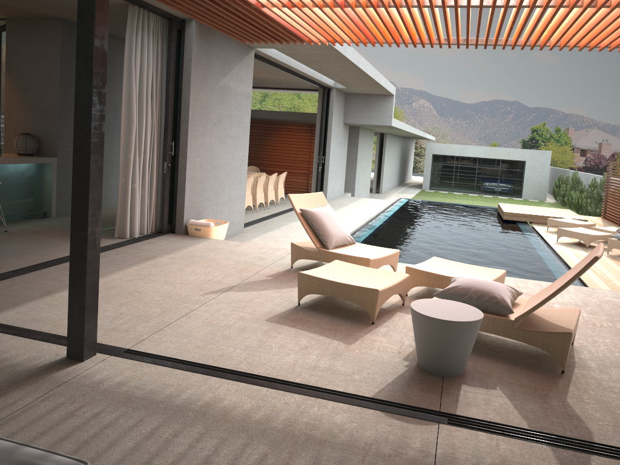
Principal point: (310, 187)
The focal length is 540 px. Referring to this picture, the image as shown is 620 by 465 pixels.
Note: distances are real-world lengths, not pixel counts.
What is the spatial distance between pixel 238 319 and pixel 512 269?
5425 millimetres

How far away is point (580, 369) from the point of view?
370 cm

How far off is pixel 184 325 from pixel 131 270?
1.68 m

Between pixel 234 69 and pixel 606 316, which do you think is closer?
pixel 606 316

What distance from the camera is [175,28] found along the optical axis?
721 cm

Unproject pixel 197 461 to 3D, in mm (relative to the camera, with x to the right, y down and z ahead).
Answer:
(-491, 1194, 2337)

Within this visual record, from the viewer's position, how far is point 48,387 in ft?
9.47

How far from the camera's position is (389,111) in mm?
16195

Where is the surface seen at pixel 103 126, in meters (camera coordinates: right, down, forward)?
(-1.24, -0.37, 3.21)

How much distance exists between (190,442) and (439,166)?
98.8ft

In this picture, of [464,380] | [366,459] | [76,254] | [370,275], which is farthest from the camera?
[370,275]

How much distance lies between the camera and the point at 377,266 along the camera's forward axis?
5.59m

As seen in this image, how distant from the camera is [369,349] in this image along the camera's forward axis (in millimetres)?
3794

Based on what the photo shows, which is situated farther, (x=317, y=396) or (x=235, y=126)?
(x=235, y=126)

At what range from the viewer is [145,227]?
7.19 meters

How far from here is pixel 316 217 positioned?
19.5ft

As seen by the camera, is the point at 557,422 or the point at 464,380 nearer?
the point at 557,422

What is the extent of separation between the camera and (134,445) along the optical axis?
7.94ft

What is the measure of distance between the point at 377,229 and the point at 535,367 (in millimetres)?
7504

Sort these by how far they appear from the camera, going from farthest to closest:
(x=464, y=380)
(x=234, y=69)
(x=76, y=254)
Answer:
(x=234, y=69), (x=464, y=380), (x=76, y=254)

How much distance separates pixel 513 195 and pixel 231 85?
25298 millimetres

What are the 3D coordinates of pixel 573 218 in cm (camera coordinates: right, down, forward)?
(668, 79, 1355)

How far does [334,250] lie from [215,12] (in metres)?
2.93
